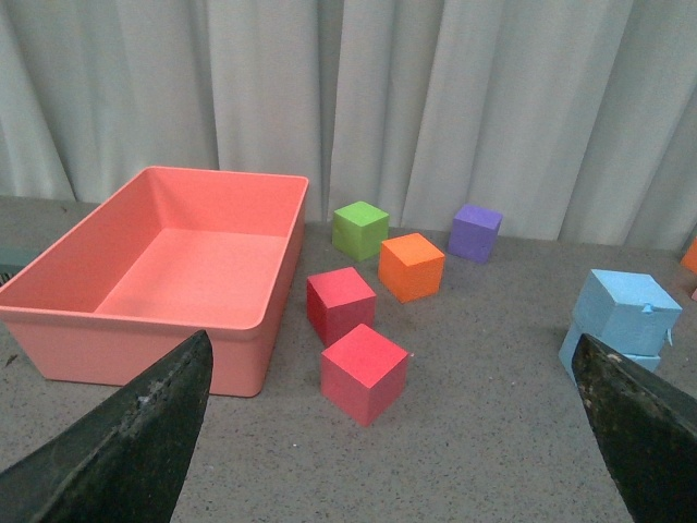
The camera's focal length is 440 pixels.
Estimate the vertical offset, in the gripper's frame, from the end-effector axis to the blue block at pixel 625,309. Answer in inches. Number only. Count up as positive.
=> -6.4
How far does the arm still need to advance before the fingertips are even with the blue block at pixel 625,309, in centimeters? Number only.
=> 24.1
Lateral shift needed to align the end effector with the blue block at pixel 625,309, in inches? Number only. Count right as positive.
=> 9.6
